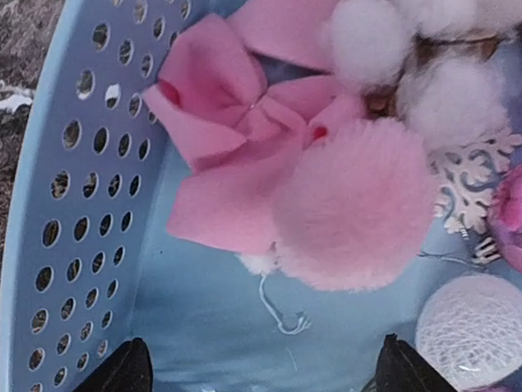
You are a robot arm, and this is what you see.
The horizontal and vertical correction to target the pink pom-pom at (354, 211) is 2.8 cm right and 2.1 cm up.
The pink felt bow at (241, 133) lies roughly 8.2 cm from the fingertips.
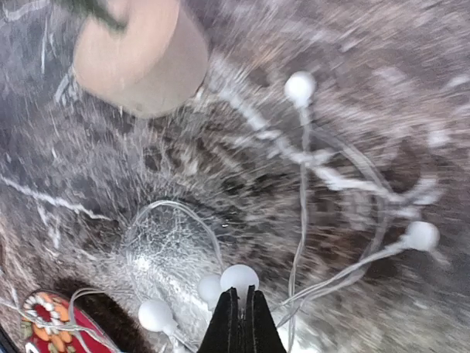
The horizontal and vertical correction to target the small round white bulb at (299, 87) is 3.4 cm right and 6.5 cm up.
